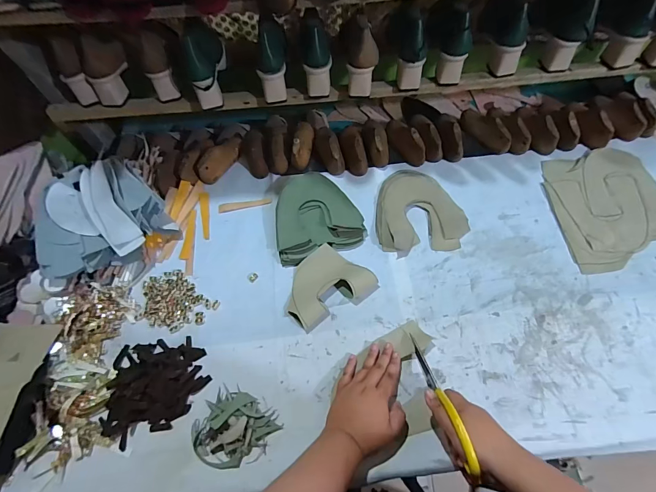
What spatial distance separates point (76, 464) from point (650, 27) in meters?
1.255

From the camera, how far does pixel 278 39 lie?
682 mm

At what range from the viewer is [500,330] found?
1.918ft

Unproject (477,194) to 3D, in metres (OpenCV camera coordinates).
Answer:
(0.309, -0.105, 0.714)

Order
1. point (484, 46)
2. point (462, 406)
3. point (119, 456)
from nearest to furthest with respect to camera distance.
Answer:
point (462, 406) → point (119, 456) → point (484, 46)

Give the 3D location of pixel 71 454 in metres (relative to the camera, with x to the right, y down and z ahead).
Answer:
(-0.389, 0.318, 0.526)

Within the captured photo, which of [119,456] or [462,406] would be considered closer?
[462,406]

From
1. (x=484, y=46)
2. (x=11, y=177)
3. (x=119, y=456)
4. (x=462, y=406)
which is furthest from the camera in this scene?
(x=484, y=46)

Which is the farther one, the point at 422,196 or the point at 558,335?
the point at 422,196

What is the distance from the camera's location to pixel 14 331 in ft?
2.038

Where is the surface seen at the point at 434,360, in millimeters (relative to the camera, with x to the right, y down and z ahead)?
(174, 187, 566)

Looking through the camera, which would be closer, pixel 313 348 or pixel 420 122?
pixel 313 348

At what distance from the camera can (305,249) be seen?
2.163 ft

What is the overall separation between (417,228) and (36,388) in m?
0.709

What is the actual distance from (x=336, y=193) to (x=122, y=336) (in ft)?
1.571

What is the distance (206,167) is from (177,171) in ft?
0.207

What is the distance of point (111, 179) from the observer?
2.140 ft

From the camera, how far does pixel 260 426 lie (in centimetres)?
52.3

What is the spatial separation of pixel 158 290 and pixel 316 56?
53.8cm

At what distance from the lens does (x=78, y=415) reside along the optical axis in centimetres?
54.2

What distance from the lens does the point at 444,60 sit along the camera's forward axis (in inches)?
27.37

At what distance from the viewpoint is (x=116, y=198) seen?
64.3 centimetres

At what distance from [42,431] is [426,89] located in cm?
93.9
